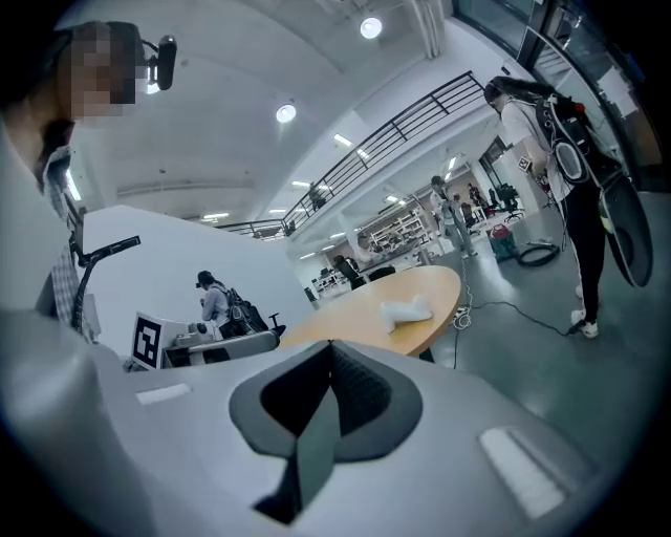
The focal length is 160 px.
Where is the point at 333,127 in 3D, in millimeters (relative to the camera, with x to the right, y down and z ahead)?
(-30, -3806, 3552)

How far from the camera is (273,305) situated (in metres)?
2.698

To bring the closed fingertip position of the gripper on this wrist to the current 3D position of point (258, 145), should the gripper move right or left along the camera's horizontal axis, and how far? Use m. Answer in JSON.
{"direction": "left", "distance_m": 1.992}

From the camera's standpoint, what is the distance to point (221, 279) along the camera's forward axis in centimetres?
222.5

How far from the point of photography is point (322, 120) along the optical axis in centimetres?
324.6

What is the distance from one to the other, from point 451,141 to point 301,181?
4.249m

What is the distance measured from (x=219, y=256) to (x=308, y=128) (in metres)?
3.801

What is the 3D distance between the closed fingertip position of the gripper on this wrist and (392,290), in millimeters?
741

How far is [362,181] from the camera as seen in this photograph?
3.347 meters

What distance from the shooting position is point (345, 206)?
3.869m

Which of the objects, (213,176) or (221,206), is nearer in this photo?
(213,176)

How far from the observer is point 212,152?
2.865 m

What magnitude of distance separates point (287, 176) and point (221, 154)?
2109 millimetres

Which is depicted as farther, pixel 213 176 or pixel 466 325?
pixel 213 176

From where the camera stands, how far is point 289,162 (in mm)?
4190

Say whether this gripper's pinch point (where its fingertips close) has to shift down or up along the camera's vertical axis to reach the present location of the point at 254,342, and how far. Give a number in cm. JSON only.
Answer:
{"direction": "down", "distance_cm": 3.1}

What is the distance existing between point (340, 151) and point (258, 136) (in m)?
2.278

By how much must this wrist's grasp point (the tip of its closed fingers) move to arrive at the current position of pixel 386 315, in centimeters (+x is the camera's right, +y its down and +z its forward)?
(16.1, 9.6, 34.4)

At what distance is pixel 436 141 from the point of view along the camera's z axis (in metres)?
2.317

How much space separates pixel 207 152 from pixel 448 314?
5163mm

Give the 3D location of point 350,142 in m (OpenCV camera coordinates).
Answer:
(0.438, -3.442, 3.755)

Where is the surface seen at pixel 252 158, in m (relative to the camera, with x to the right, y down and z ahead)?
(-2.290, -2.947, 3.601)

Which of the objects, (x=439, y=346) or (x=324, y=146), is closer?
(x=439, y=346)

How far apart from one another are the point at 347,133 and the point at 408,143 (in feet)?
6.340

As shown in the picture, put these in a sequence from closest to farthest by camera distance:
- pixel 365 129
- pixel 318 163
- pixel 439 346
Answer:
pixel 439 346 → pixel 365 129 → pixel 318 163

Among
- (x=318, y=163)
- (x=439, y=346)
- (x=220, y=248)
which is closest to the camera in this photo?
(x=439, y=346)

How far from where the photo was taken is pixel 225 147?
2.943 m
